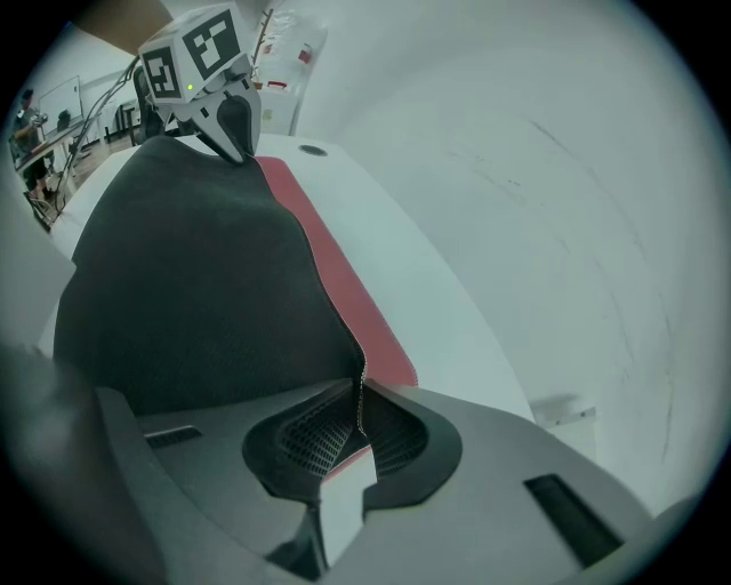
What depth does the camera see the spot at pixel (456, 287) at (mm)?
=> 249 mm
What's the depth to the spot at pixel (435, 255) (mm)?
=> 272 mm
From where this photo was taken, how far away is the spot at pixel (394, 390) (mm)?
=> 88 mm
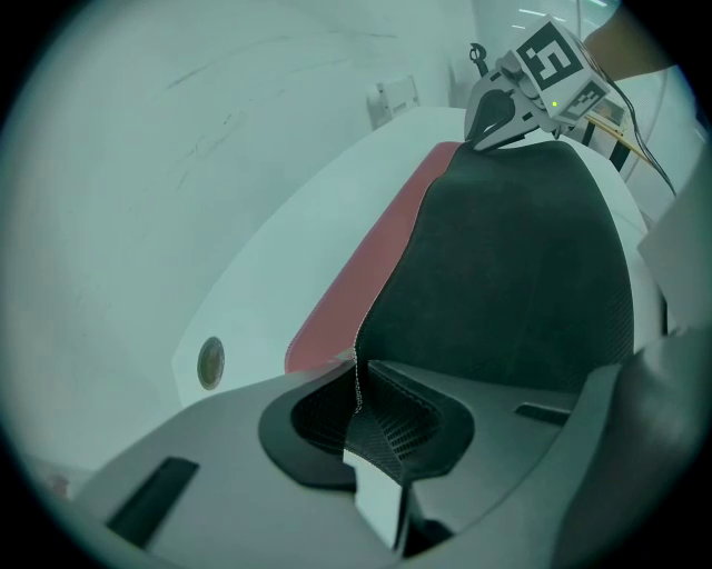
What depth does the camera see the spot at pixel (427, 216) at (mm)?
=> 150 mm
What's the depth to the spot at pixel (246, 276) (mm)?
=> 206 mm
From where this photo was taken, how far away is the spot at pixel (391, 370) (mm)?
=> 90 mm
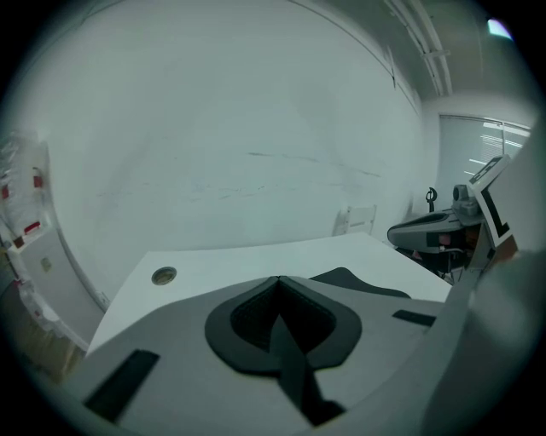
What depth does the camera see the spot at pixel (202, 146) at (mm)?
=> 373 mm
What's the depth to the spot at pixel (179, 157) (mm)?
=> 355 mm
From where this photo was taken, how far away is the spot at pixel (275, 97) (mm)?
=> 394 mm
